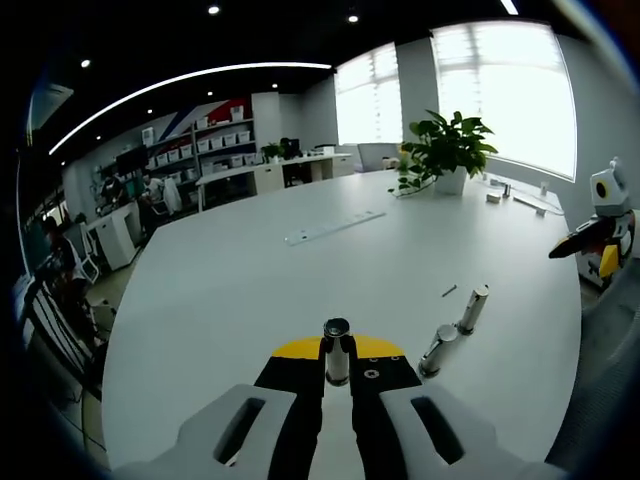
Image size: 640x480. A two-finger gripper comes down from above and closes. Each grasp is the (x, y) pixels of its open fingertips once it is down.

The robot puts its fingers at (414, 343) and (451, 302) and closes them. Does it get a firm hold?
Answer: No

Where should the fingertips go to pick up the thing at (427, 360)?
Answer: [[419, 341], [442, 370]]

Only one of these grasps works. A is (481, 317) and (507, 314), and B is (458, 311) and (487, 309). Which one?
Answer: B

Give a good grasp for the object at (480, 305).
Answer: [[458, 303], [487, 316]]

